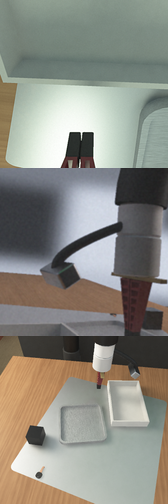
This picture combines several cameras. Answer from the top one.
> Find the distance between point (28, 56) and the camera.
Approximately 13.8 centimeters.
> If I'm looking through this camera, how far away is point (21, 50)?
I'd say 13.6 centimeters.
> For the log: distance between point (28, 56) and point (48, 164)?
~17.4 centimeters
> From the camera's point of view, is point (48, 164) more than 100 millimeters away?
yes
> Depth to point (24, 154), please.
Approximately 23.1 centimeters.
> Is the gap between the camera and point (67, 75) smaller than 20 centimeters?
yes
